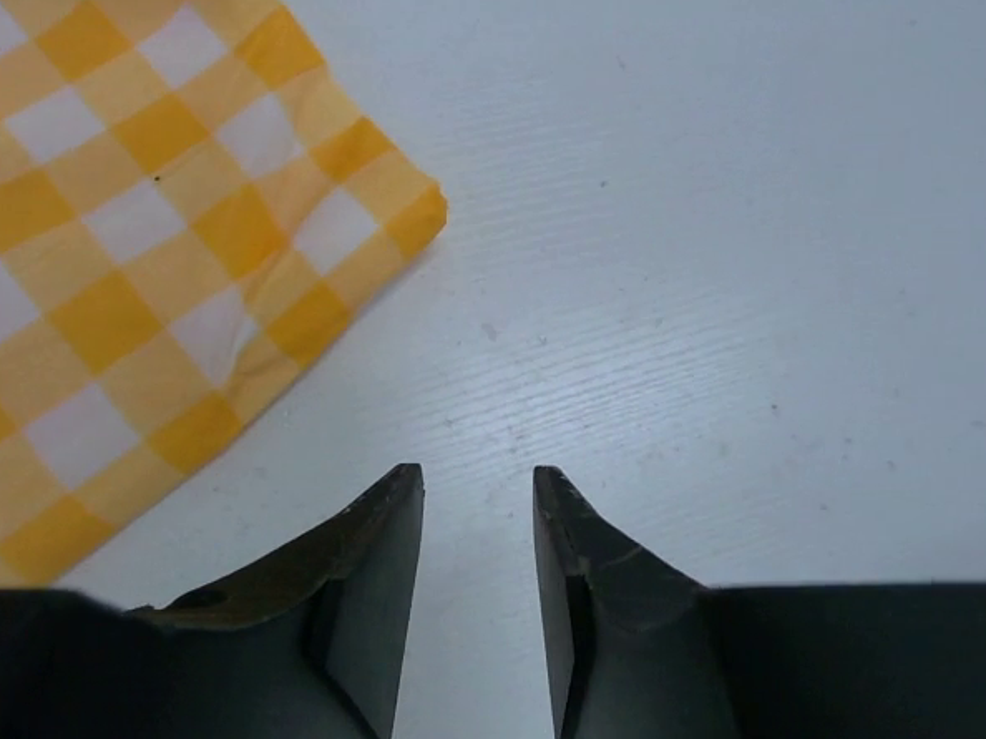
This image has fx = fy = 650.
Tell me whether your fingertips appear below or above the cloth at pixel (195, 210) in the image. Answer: The fingertips appear below the cloth at pixel (195, 210) in the image.
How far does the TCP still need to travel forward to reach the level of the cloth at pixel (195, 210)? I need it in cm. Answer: It's 10.3 cm.
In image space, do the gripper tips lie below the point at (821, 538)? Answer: No.
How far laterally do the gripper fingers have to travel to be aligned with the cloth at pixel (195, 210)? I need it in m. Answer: 0.100 m to the left or so.
